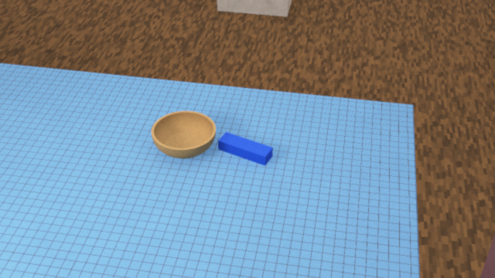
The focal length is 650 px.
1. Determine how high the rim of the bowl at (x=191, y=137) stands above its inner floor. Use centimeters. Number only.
3.2
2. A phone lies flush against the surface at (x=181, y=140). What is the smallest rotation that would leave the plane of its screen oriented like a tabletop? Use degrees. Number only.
0
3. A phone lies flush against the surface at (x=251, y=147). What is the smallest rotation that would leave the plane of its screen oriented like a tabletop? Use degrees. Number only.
1
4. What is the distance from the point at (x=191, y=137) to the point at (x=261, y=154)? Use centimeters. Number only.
13.9
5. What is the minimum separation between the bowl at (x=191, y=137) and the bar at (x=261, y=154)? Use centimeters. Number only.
0.7
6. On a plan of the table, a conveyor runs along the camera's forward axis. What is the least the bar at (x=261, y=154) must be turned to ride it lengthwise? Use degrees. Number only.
62
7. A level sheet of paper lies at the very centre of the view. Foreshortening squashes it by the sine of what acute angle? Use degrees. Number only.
38
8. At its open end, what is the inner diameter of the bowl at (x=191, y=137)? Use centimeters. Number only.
10.1
